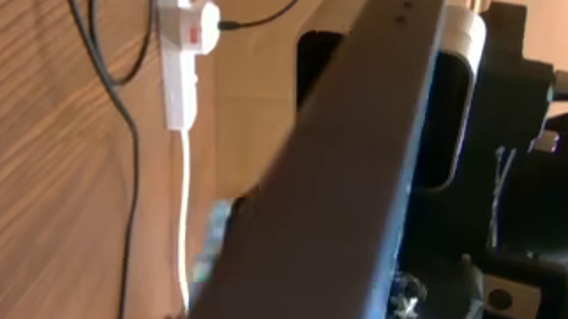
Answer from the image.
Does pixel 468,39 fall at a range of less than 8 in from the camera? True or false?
True

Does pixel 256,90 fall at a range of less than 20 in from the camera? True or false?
False

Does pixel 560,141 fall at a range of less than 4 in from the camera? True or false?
False

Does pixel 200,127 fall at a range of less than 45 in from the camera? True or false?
True

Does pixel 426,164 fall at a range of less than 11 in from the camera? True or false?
True

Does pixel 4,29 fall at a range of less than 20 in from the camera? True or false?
True

